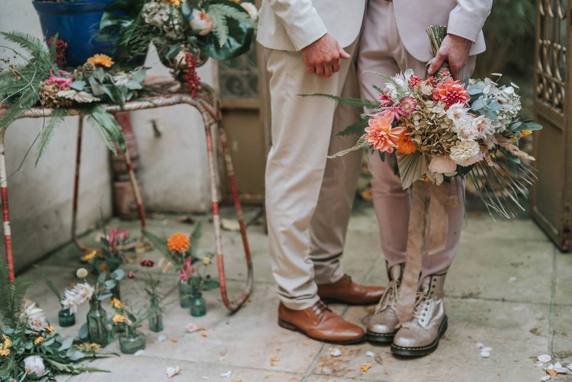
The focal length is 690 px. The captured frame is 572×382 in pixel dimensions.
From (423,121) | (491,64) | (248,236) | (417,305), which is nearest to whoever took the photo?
(423,121)

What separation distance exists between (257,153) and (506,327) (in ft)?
6.21

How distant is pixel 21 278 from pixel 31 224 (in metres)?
1.04

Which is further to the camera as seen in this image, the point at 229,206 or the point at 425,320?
the point at 229,206

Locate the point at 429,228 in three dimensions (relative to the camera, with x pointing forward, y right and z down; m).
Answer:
(2.35, 0.49, 0.13)

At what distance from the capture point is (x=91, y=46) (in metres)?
2.55

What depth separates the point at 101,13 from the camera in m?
2.54

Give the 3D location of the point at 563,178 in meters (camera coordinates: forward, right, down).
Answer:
(3.21, 1.29, -0.06)

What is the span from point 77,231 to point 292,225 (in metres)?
1.63

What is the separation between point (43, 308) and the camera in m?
2.83

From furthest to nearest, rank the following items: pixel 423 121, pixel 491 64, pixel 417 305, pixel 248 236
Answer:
pixel 491 64
pixel 248 236
pixel 417 305
pixel 423 121

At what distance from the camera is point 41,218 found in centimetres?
332

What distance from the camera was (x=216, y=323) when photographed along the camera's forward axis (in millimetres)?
2701

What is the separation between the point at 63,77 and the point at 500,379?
1803 mm

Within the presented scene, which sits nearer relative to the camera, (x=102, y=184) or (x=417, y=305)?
(x=417, y=305)

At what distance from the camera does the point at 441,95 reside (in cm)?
207

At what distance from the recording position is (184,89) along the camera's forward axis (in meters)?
2.68

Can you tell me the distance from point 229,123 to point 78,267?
123 centimetres

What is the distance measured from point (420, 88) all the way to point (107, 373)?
1.40 meters

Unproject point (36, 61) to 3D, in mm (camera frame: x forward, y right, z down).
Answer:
(2430, -875, -453)

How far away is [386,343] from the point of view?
2482 mm

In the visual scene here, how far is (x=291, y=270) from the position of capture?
8.34ft

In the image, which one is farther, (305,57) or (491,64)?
(491,64)
